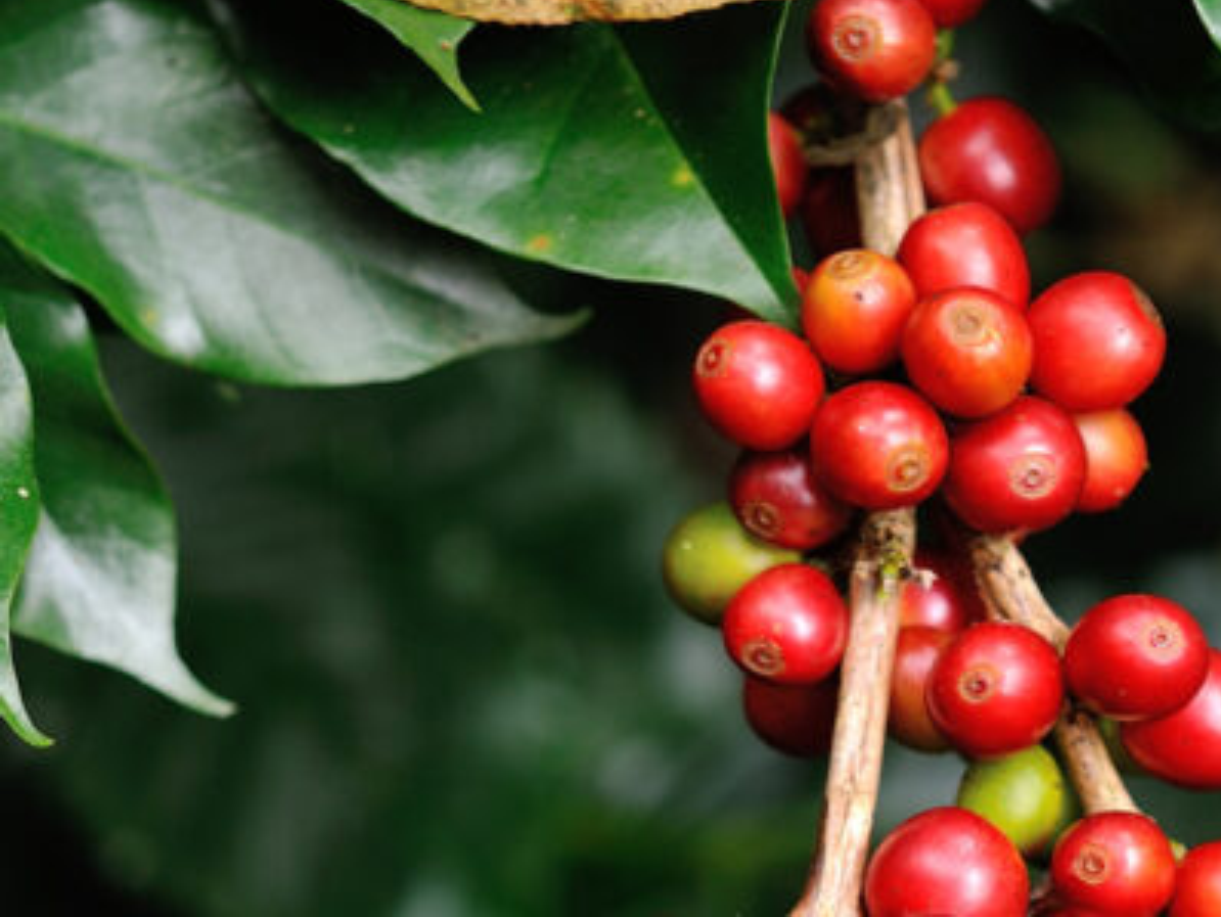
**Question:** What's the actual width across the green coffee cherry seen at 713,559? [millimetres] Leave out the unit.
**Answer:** 10

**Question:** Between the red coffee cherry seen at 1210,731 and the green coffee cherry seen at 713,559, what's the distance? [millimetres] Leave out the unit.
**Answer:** 51

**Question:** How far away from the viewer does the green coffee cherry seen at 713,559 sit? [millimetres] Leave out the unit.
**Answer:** 252

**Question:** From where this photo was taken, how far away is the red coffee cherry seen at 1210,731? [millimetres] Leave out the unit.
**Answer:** 242

